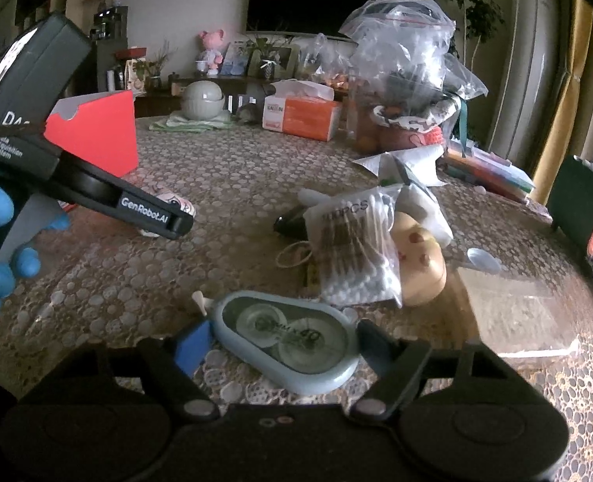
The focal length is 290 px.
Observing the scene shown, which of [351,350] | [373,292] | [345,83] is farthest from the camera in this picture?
[345,83]

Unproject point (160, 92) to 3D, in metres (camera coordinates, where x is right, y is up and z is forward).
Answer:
(-1.018, 1.152, 1.851)

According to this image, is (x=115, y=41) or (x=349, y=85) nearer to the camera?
(x=349, y=85)

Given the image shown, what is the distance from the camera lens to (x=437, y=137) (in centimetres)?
44.0

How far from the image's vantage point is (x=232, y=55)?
5.826ft

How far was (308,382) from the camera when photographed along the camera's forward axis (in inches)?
4.46

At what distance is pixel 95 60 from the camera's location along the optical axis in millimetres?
1651

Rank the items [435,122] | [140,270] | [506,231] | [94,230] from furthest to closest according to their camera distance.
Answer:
[435,122]
[506,231]
[94,230]
[140,270]

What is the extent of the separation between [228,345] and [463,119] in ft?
1.46

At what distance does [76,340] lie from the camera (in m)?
0.13

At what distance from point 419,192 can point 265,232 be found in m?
0.14

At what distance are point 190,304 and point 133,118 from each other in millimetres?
278

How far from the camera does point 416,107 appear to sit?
416mm

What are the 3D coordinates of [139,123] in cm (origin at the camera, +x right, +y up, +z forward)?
(-34.7, 26.8, 55.0)

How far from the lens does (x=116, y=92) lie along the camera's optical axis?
11.45 inches

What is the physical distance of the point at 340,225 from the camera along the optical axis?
0.610 feet

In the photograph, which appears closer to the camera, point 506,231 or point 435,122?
point 506,231

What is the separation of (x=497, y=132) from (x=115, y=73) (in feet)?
9.09

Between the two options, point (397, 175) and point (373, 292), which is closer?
point (373, 292)

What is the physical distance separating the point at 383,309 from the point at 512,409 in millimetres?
148

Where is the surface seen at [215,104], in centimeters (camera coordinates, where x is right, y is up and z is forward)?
(-15.8, 27.4, 52.2)

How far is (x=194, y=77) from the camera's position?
1752 mm

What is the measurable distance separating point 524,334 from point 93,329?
0.29 meters
